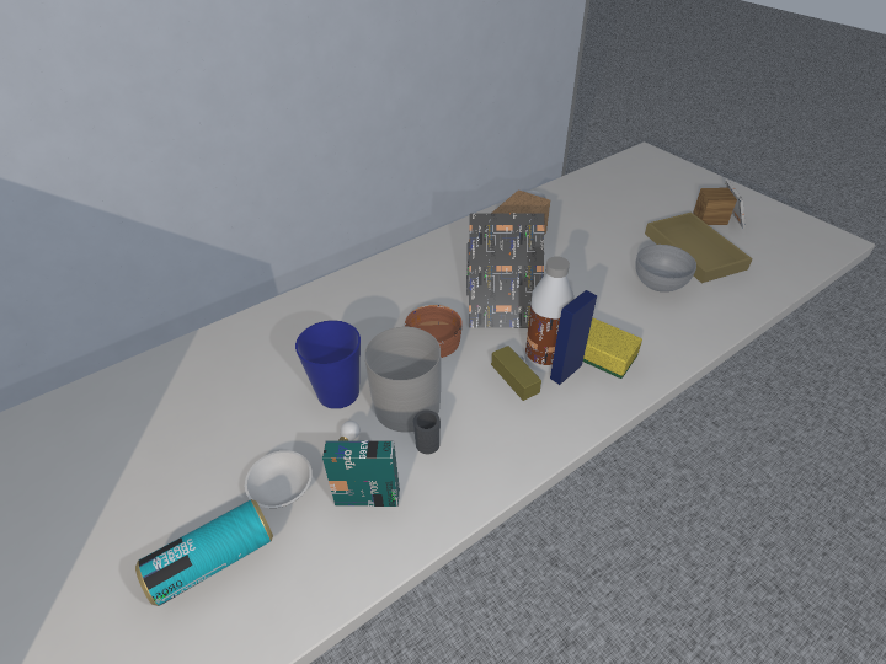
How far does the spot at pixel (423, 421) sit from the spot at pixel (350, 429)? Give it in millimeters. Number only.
98

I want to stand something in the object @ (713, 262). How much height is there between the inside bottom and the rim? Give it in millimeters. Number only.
20

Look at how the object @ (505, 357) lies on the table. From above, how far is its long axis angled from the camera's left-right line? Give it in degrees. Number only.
60

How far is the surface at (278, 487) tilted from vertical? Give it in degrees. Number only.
90

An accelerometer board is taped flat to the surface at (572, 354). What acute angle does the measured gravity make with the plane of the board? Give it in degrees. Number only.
0

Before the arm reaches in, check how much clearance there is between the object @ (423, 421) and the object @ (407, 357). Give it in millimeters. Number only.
7

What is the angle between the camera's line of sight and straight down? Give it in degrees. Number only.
47

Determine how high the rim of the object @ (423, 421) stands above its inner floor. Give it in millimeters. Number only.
47

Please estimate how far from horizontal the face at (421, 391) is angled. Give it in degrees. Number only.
89

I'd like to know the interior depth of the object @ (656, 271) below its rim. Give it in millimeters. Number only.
50

